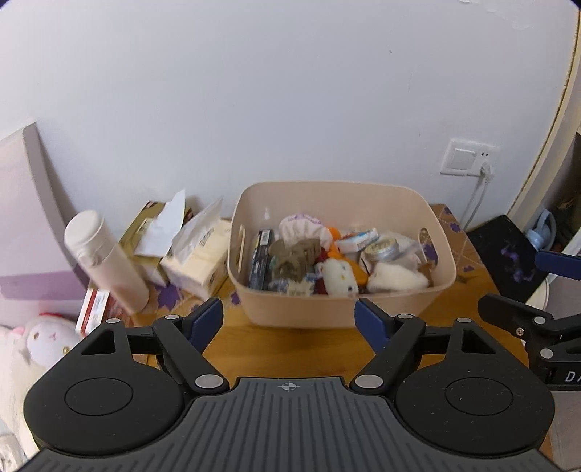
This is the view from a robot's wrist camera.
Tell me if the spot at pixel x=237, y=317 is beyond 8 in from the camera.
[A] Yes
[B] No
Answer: A
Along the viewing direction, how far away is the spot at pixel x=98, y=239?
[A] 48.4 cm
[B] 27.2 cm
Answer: B
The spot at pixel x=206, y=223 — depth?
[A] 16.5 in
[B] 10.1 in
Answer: A
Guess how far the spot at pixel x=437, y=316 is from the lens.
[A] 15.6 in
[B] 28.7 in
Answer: A
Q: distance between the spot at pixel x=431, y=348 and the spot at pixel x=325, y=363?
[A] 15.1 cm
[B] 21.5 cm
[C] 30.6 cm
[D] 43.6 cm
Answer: C
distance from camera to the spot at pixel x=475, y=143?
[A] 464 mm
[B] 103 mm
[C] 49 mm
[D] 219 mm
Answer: A
